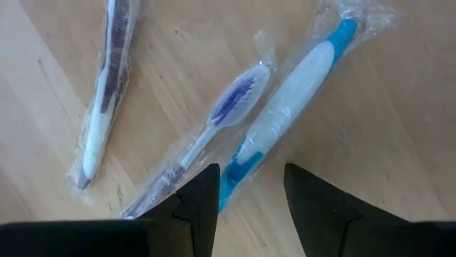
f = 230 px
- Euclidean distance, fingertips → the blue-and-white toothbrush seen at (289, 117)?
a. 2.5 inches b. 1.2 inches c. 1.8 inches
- b
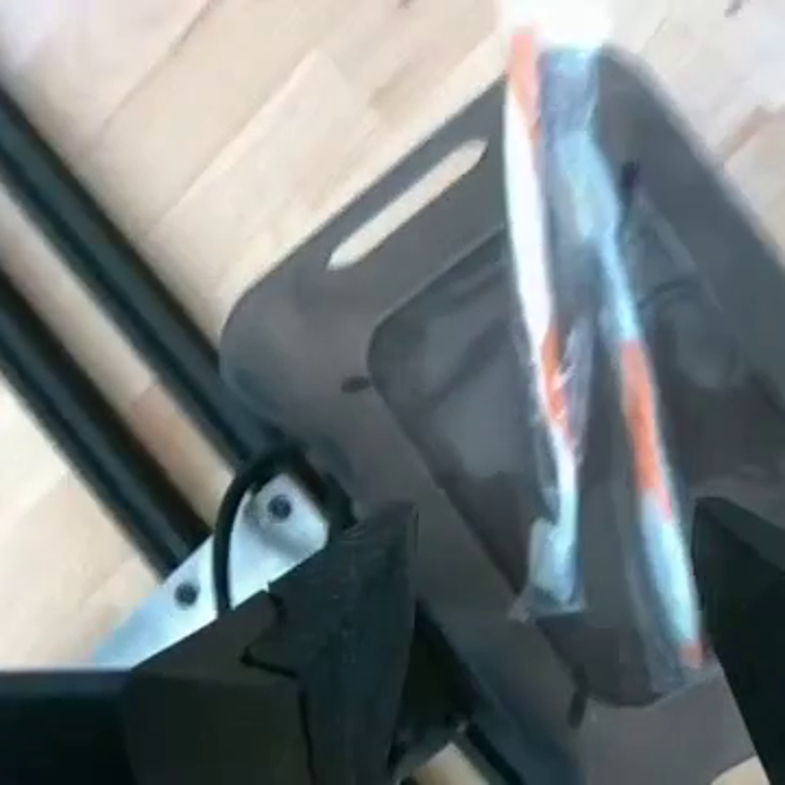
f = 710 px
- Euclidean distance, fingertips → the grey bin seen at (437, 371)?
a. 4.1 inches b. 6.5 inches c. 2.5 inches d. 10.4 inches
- b
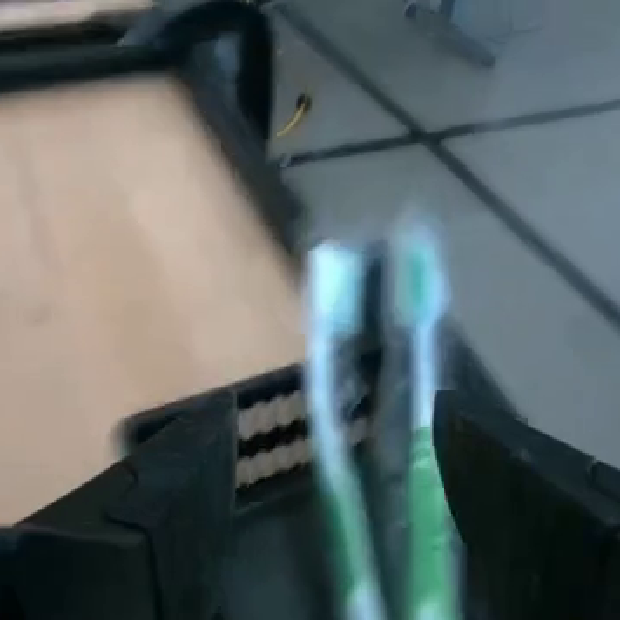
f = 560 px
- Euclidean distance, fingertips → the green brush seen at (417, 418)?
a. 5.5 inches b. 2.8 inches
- b
